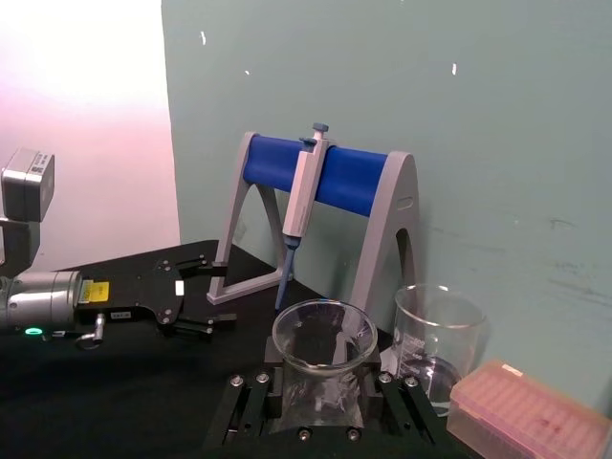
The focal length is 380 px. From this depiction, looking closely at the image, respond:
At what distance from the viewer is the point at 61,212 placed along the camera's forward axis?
0.94 m

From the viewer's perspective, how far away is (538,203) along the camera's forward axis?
36.8cm

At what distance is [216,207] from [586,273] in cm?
75.1

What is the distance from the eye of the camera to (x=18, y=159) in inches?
10.44

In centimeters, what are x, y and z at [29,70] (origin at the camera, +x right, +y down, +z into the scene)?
(-61.1, -35.5, 83.0)

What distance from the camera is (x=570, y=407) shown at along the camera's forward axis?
351mm

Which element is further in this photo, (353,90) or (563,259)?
(353,90)

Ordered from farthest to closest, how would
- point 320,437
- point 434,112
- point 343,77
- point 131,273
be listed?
point 131,273
point 343,77
point 434,112
point 320,437

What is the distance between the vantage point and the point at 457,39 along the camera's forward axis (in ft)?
1.31

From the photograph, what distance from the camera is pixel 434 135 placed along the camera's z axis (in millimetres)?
441

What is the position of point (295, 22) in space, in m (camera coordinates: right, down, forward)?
(-0.014, -0.326, 0.588)

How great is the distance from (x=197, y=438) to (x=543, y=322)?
36.7 centimetres

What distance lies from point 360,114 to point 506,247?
0.26 metres

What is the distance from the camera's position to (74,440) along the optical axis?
35.7cm

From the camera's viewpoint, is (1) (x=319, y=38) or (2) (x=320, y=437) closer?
(2) (x=320, y=437)

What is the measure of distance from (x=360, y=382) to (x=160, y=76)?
103.2 centimetres

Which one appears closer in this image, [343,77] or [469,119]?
[469,119]

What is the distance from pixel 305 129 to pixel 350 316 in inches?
19.29

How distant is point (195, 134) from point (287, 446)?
919 millimetres

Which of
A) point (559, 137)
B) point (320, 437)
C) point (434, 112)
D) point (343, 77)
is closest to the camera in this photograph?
point (320, 437)

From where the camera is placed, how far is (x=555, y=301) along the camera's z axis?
1.223 feet

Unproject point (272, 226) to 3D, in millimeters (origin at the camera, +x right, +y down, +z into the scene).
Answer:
(-55, -6, 661)

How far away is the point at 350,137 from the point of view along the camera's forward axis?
1.782 feet
